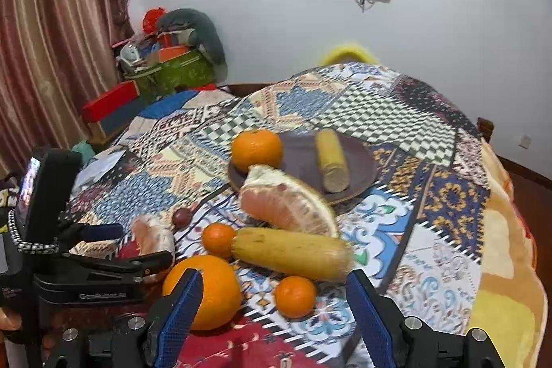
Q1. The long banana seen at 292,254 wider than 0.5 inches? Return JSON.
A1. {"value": true}

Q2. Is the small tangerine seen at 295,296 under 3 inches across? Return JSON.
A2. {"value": true}

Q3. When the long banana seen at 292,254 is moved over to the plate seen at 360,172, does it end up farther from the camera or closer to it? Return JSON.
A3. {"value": "farther"}

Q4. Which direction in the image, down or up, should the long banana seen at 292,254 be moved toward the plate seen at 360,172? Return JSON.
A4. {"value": "up"}

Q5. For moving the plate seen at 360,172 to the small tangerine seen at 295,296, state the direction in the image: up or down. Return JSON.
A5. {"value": "down"}

